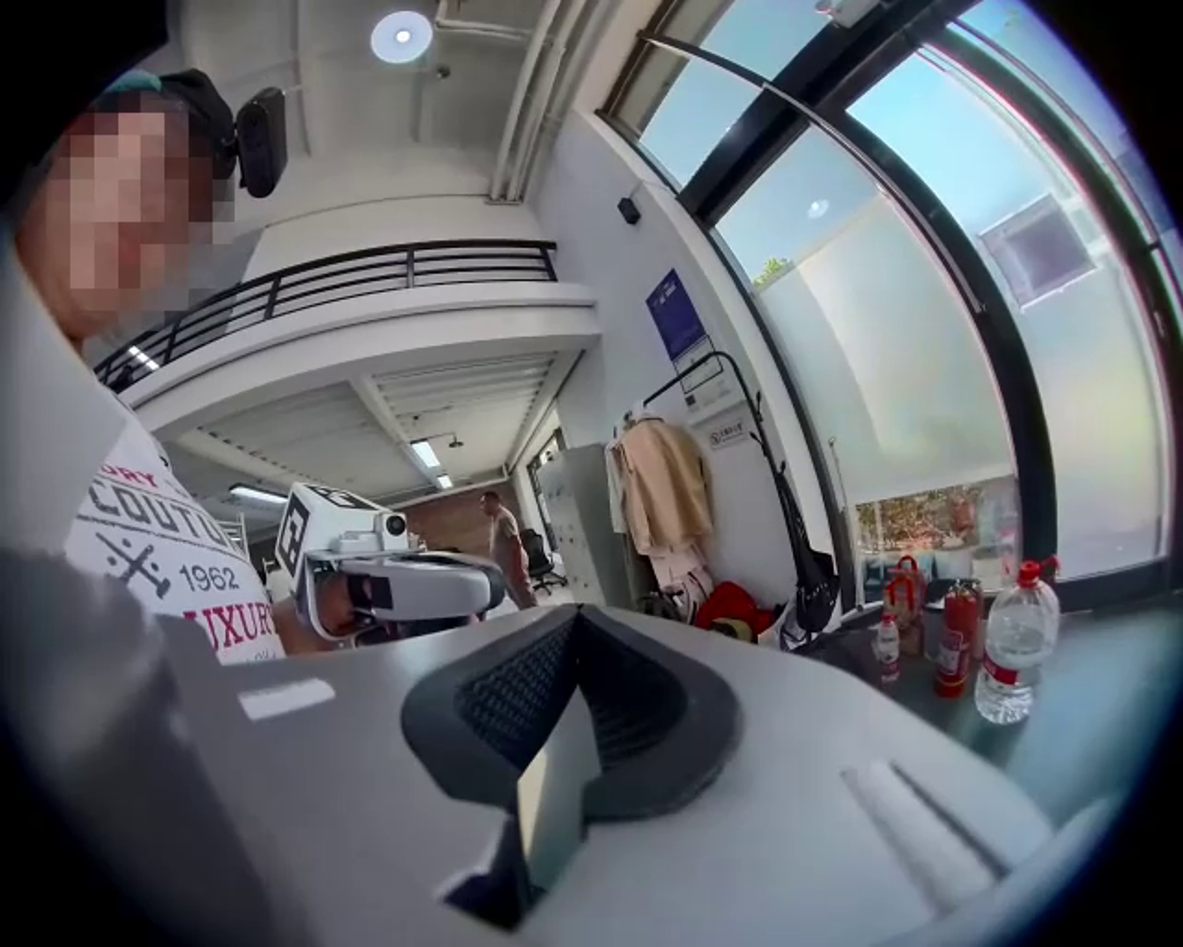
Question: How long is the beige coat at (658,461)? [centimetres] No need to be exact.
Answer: Around 76 cm, longest side.

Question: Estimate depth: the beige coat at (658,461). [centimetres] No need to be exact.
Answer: Estimated at 158 cm.

